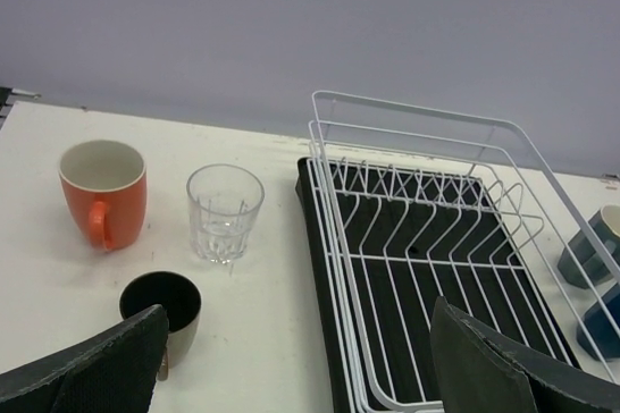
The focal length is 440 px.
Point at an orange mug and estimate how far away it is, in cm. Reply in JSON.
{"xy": [102, 174], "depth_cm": 46.7}
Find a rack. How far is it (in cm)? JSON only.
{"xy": [460, 243], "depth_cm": 57.7}
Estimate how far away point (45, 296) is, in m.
0.447
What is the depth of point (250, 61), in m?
0.656
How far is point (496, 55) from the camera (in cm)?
69.5
